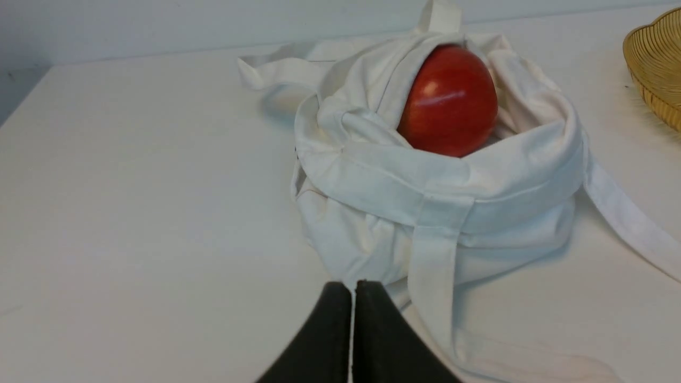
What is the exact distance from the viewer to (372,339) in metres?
0.087

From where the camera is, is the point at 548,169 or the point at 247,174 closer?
the point at 548,169

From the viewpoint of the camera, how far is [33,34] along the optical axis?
51.3 cm

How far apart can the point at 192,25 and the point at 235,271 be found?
326 mm

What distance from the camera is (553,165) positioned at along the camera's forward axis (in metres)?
0.256

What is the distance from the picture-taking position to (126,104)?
464mm

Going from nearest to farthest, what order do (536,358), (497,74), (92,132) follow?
(536,358)
(497,74)
(92,132)

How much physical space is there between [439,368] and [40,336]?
0.279m

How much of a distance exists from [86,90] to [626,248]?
19.44 inches

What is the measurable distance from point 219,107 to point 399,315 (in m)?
0.385

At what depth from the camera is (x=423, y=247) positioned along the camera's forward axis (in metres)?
0.264

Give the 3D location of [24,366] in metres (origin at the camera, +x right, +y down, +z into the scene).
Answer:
(-0.173, 0.096, 0.264)

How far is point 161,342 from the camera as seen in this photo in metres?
0.268

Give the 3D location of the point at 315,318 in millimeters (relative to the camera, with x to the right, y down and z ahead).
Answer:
(-5, 25, 95)

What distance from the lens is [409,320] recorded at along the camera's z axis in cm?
26.7

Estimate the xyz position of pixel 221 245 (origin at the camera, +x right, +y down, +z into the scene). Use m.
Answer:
(-0.079, 0.036, 0.319)

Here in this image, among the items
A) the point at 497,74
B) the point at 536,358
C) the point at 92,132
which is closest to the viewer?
the point at 536,358

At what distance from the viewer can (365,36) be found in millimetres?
534

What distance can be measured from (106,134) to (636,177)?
16.64 inches

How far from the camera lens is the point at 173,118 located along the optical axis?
439 mm

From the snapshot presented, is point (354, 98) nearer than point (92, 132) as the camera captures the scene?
Yes

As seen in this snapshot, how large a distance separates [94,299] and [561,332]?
0.878 feet

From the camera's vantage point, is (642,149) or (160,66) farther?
(160,66)
